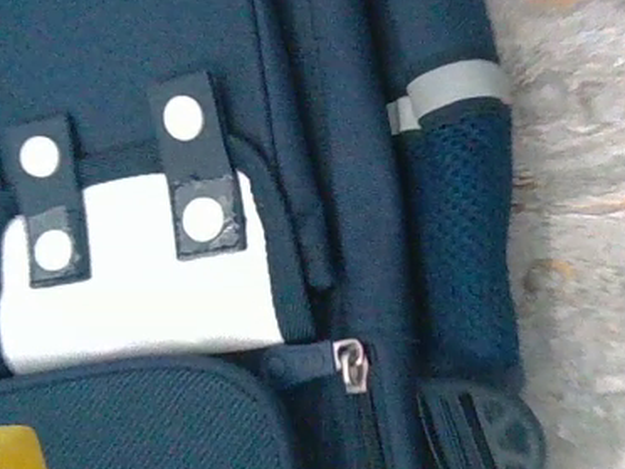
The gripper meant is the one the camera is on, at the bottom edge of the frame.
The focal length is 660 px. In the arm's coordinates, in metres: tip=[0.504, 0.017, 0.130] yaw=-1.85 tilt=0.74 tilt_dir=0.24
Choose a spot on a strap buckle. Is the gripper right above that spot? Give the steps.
Strap buckle: pixel (484, 437)
Spot straight below the gripper: (492, 400)
Offset right in the image ≈ -0.003 m
Offset up in the image ≈ -0.009 m
Image right, in the arm's axes = (cos(yaw), sin(yaw)) = (cos(-1.85), sin(-1.85)) = (-0.276, -0.961)
Image up, in the arm's axes = (-sin(yaw), cos(yaw)) = (0.961, -0.276)
Move = offset right × image right + offset up × image up = -0.003 × (-0.276, -0.961) + (-0.009) × (0.961, -0.276) = (-0.008, 0.005) m
Target = tip + move = (0.504, 0.017) + (-0.008, 0.005) = (0.496, 0.022) m
Distance to move = √((-0.008)² + 0.005²) = 0.009 m
Lined up (within 0.02 m)? 0.009 < 0.02, so yes
